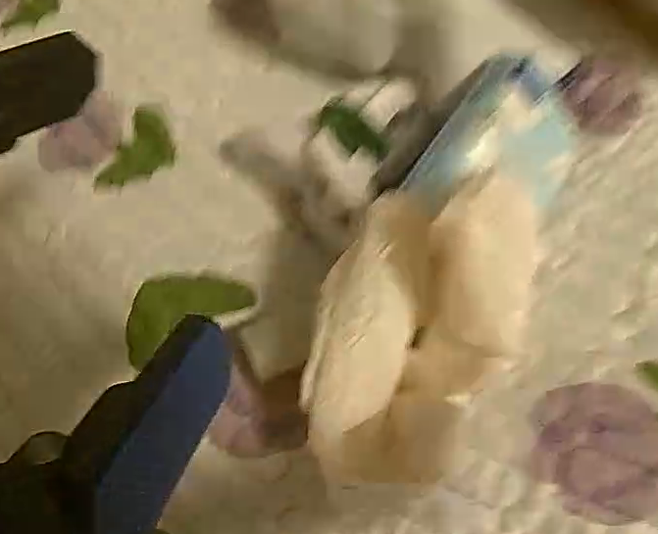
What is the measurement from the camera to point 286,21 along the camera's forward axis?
0.751 ft

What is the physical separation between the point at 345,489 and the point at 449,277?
7.4cm

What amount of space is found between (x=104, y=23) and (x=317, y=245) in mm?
162

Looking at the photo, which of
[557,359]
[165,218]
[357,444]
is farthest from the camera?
[165,218]

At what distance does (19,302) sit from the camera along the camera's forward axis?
0.690 feet

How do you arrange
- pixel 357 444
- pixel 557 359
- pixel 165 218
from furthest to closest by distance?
pixel 165 218 → pixel 557 359 → pixel 357 444

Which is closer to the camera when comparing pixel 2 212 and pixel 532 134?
pixel 532 134

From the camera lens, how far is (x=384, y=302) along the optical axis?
0.151 metres

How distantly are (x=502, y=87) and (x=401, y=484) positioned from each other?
128 mm

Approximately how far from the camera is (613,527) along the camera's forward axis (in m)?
0.150

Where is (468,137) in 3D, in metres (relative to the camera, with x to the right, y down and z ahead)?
(0.043, -0.040, 0.183)

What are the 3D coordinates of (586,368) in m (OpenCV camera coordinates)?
(0.079, 0.034, 0.176)

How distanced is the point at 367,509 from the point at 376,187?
0.102 m

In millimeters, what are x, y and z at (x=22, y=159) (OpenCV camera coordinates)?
(-137, -39, 238)

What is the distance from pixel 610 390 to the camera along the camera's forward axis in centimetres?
16.8

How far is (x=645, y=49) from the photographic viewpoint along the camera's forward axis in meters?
0.228

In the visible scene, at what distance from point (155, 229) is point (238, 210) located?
0.107 feet

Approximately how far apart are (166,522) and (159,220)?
10.7cm

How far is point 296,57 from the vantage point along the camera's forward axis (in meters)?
0.256

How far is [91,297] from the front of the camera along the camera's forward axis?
205 mm

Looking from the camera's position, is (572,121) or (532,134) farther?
(572,121)

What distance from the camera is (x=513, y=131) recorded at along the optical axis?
0.607 ft

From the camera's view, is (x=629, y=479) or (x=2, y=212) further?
(x=2, y=212)
